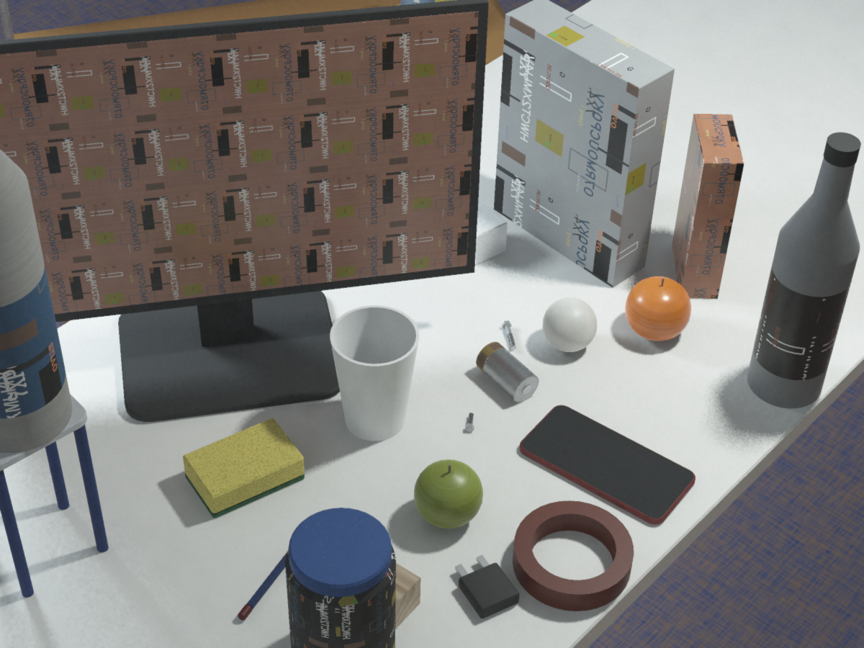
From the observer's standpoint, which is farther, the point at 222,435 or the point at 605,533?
the point at 222,435

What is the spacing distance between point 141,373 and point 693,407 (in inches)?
21.94

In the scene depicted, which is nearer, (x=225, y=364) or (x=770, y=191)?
(x=225, y=364)

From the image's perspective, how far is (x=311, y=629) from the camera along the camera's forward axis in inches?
48.15

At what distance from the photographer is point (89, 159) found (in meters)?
1.38

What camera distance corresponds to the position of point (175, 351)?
5.139 ft

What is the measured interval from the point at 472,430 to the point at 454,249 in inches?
7.28

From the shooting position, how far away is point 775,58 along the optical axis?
201.6cm

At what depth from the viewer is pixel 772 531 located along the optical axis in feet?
7.84

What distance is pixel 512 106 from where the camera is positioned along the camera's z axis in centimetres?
165.3

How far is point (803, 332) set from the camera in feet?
4.82

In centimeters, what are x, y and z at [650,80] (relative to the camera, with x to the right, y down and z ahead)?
(21.5, -24.0, 150.4)

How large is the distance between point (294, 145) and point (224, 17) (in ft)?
3.79

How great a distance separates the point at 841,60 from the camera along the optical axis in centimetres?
201.6

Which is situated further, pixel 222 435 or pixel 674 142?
pixel 674 142

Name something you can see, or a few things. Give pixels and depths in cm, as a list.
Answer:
- sponge (243,467): 142.4 cm
- ball (569,324): 155.3 cm

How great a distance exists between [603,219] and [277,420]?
40.9 centimetres

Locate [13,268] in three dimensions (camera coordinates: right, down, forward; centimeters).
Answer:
(-30.8, -4.1, 112.4)
